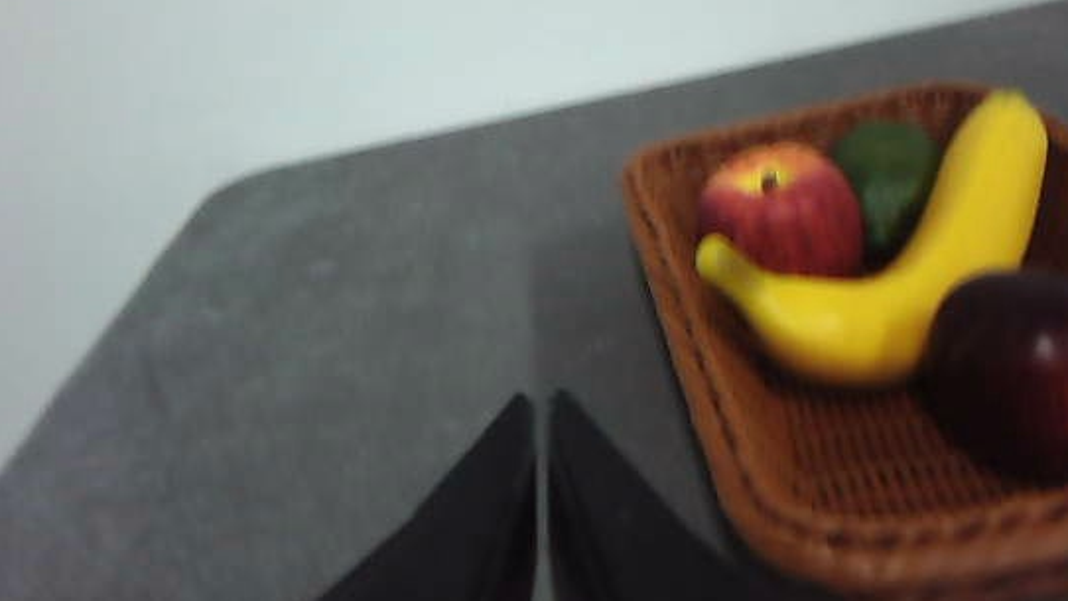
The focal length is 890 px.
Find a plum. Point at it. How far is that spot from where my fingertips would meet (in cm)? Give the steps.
Where the fingertips would meet: at (549, 419), depth ≈ 12.3 cm
Plum: at (1031, 369), depth ≈ 27.0 cm
Ahead = object depth - fingertip depth = 27.0 - 12.3 = 14.7 cm
Right of the fingertips ≈ 14.6 cm
Down from the fingertips ≈ 2.0 cm
Distance = √(ahead² + right² + down²) = √(14.7² + 14.6² + 2.0²) = 20.8 cm
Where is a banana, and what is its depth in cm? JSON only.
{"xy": [903, 265], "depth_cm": 34.5}
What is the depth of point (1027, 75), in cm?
60.8
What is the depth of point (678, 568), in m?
0.079
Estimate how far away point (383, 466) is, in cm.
38.3
